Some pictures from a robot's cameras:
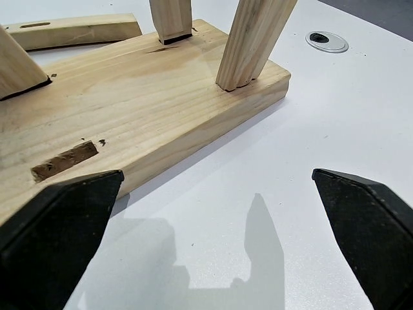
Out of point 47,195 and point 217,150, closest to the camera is point 47,195.
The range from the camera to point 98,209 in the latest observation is 8 centimetres.
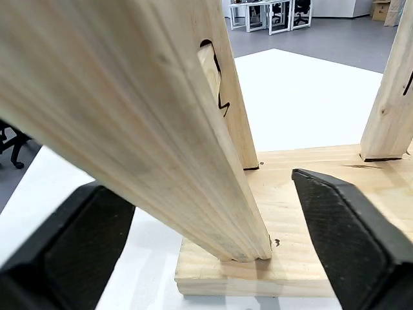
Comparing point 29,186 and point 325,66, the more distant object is point 325,66.
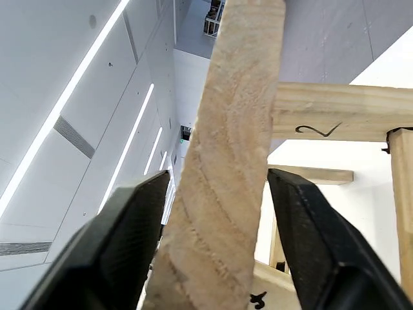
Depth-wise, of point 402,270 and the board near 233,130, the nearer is the board near 233,130.
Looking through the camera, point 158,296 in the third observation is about 6 centimetres away.
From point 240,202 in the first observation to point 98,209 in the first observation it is 9 centimetres.
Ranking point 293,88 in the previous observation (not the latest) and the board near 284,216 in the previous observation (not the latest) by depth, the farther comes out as point 293,88 in the previous observation (not the latest).
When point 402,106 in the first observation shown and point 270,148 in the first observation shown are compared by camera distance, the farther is point 402,106 in the first observation shown.
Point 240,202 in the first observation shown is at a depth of 13 centimetres.
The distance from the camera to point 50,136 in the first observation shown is 13 centimetres.
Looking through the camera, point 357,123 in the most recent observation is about 12 centimetres away.
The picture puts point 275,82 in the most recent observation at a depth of 9 centimetres.
